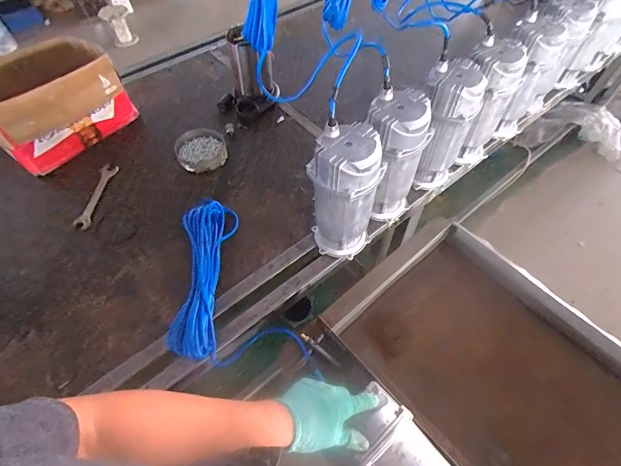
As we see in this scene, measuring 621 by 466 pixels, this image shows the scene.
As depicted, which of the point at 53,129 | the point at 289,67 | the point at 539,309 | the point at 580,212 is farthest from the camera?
the point at 580,212

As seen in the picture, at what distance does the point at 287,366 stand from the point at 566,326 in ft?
2.097

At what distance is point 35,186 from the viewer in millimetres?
1035

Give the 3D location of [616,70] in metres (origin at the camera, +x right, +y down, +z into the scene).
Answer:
(1.773, -0.941, 2.043)

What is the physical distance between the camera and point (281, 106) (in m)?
1.150

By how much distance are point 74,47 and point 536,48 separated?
131.1cm

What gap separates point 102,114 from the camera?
1045mm

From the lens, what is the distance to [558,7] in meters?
0.915

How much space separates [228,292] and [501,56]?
808 mm

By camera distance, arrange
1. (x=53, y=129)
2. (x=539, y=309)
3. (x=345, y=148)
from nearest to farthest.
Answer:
(x=345, y=148), (x=539, y=309), (x=53, y=129)

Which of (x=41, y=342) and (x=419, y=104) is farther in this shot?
(x=41, y=342)

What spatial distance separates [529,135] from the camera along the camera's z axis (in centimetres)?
223.3

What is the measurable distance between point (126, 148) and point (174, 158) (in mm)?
163

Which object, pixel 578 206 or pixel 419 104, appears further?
pixel 578 206

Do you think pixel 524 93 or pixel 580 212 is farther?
pixel 580 212

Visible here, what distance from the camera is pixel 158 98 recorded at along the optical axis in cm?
125.8

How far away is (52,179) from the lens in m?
1.036

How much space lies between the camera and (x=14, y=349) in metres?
0.757

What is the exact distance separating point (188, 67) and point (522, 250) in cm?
176.0

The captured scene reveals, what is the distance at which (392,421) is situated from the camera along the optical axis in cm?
54.0

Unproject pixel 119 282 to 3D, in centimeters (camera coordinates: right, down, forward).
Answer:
(-45.3, 11.8, 83.5)

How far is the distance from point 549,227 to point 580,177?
0.490 m

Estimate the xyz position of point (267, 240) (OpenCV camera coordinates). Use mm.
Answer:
(-108, 19, 878)
